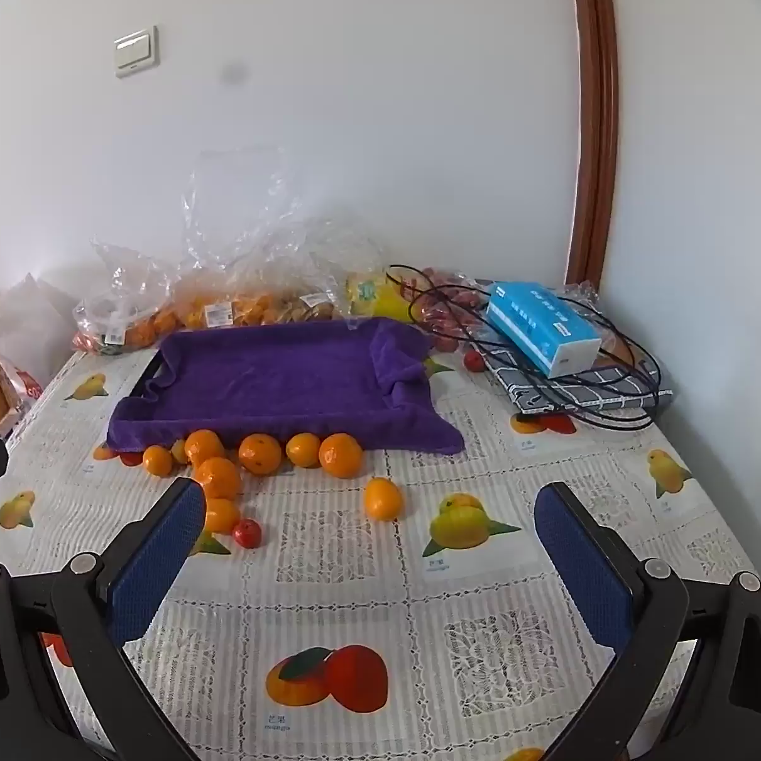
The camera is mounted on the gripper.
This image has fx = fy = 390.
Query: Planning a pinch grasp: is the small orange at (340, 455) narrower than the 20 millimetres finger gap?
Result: Nope.
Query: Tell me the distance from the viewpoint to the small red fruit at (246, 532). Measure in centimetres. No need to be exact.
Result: Estimated at 29 centimetres.
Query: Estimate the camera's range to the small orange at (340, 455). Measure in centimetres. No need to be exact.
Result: Maybe 35 centimetres.
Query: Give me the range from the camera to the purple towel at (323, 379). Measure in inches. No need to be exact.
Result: Maybe 19 inches.
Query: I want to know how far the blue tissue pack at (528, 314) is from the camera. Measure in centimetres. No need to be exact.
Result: It's 47 centimetres away.
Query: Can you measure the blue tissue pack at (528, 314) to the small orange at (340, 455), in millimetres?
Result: Just about 303 millimetres.
